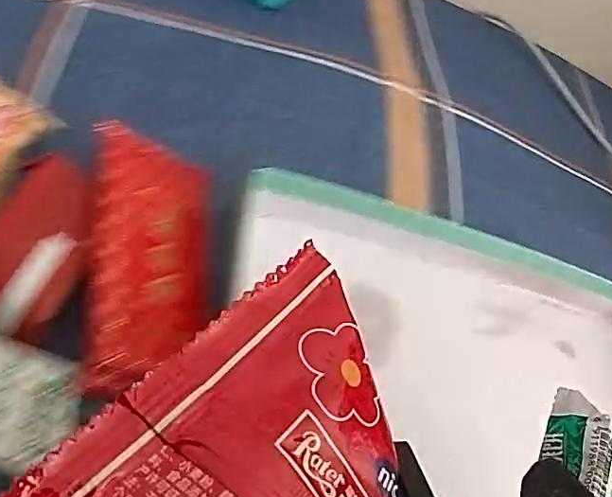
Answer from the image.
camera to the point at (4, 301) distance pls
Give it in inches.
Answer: 7.3
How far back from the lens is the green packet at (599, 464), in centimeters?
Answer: 17.4
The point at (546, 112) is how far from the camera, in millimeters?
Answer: 452
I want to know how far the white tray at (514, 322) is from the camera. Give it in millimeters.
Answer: 315
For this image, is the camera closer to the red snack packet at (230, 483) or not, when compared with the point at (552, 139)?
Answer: yes
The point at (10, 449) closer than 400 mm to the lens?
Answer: yes
